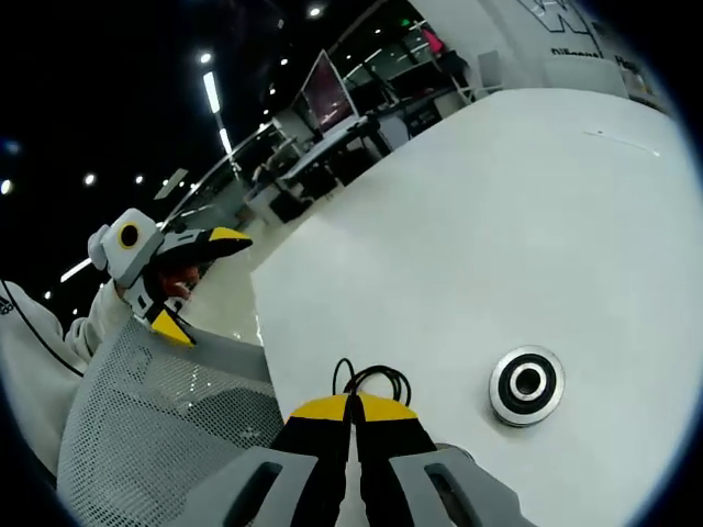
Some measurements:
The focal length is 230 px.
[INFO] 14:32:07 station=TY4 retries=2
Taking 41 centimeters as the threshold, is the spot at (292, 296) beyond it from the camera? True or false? False
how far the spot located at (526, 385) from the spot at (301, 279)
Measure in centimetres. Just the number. 29.2
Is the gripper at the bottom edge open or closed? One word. Closed
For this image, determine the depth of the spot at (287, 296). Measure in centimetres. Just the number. 30.8
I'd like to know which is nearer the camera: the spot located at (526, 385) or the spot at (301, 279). spot located at (526, 385)
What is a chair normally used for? Sitting on
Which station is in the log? TY4
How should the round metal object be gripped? By its outer rim
